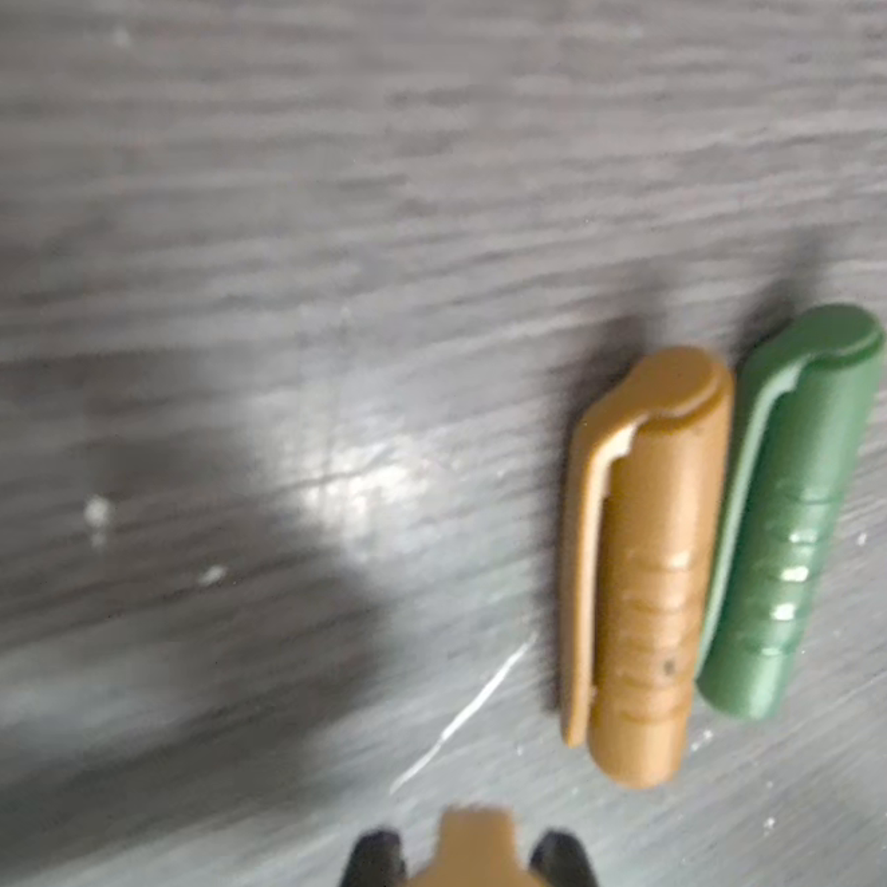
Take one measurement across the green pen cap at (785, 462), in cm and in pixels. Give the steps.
True size ≈ 5.6 cm
Endpoints: (718, 708), (829, 304)
Size in pixels = √((829 - 718)² + (708 - 304)²) = 419 px
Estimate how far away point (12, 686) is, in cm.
7.3
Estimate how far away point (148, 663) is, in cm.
8.0
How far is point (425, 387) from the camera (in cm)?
8.5
